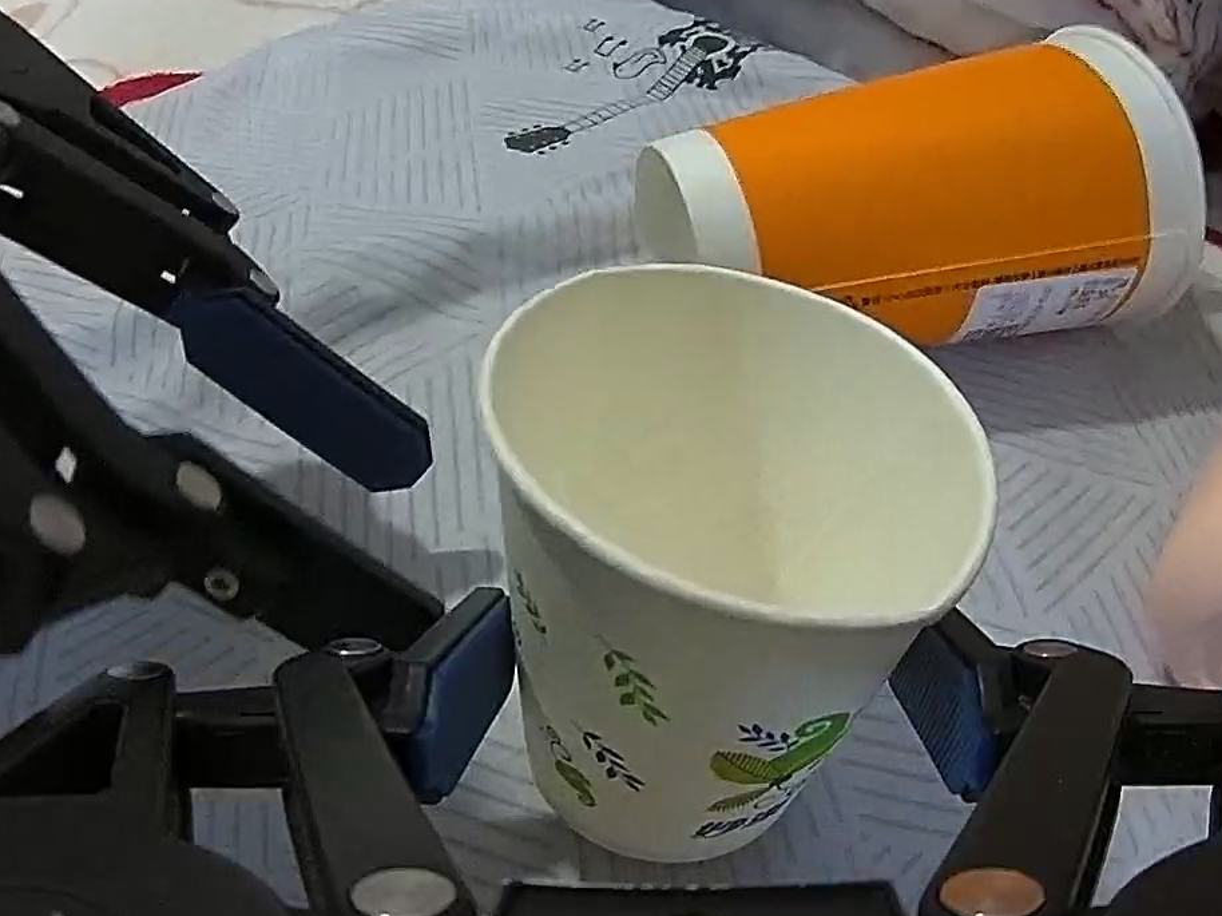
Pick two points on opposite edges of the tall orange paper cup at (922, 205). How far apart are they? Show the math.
True size ≈ 6.9 cm
Endpoints: (888, 77), (959, 341)
Size in pixels = √((959 − 888)² + (341 − 77)²) = 273 px
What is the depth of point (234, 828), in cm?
15.3
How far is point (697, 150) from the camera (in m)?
0.22
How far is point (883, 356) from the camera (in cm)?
13.4
